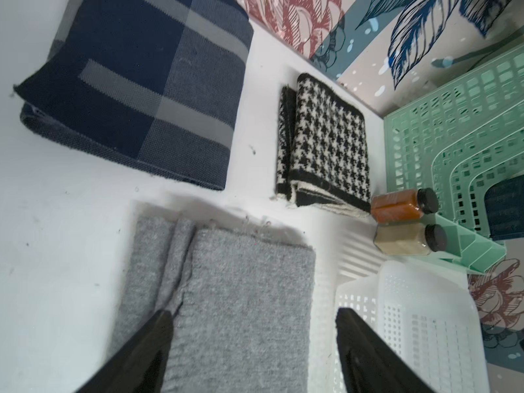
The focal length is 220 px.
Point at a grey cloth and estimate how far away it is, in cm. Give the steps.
Pixel: (231, 281)
Edge pixels: (121, 302), (310, 314)
Span in pixels = √((310 − 121)² + (314 − 302)²) = 189 px
True span ≈ 21.5 cm
Distance = focal length × true span / span in pixels = 220 × 21.5 / 189 = 25.0 cm
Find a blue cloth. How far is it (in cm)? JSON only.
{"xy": [133, 93], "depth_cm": 26.1}
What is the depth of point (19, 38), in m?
0.236
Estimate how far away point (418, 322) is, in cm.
40.6
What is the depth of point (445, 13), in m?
0.411
